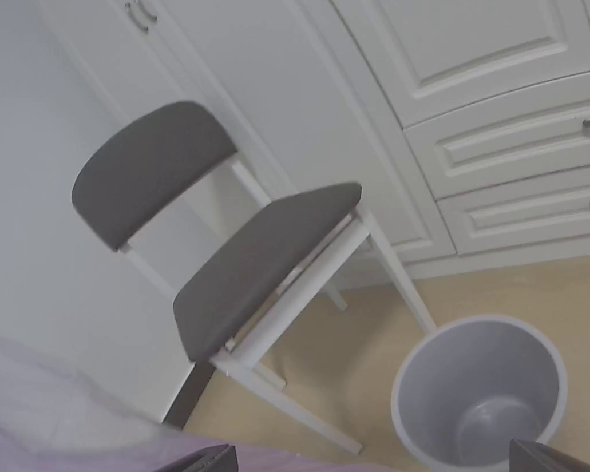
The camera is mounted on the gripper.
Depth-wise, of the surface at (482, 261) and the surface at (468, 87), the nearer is the surface at (468, 87).
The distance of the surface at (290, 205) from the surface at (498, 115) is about 442 mm.
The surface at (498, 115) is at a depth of 466 mm.
